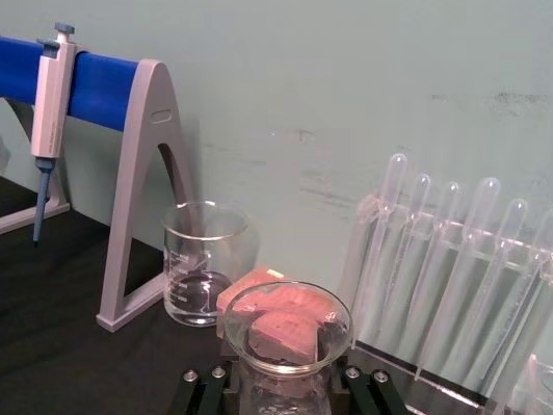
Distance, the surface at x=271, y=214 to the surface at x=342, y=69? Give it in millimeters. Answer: 177 mm
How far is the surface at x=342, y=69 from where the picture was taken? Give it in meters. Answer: 0.382 m
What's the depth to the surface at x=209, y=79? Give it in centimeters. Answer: 45.8 cm
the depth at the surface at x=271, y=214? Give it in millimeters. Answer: 473 mm
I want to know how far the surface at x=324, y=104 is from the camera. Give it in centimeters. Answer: 40.2 cm
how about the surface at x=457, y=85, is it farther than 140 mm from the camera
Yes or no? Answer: yes
